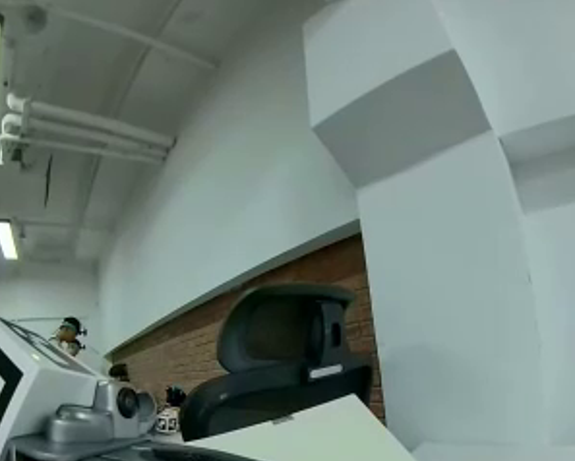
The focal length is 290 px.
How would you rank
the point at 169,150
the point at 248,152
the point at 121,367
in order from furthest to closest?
the point at 121,367 > the point at 169,150 > the point at 248,152

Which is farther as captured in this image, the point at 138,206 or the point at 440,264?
the point at 138,206

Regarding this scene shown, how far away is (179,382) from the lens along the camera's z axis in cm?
201.4

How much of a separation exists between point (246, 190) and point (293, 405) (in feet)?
3.445

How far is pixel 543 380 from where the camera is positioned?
367 mm

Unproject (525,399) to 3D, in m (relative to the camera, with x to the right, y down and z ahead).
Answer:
(0.465, 0.307, 0.377)

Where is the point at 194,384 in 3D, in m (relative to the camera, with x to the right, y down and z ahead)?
(-0.680, 0.980, 1.818)

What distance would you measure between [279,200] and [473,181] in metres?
0.741

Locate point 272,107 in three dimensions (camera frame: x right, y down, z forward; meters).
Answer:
(-0.082, -0.553, 1.397)

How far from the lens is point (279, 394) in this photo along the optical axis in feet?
1.519

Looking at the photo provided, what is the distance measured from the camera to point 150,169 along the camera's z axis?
8.978 feet

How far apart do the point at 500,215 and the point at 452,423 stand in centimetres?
48.5

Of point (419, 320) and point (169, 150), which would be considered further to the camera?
point (169, 150)

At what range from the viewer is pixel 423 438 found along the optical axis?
51.4cm

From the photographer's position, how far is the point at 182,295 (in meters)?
1.764

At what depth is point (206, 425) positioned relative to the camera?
0.380 meters

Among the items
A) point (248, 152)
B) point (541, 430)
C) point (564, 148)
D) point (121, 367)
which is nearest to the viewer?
point (541, 430)

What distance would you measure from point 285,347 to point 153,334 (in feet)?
7.801

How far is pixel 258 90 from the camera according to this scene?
1534mm

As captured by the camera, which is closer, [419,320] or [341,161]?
[419,320]

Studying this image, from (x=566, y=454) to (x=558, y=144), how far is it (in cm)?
72.9

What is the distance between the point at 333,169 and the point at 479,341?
71.7 centimetres

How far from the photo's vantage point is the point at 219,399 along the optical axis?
400mm
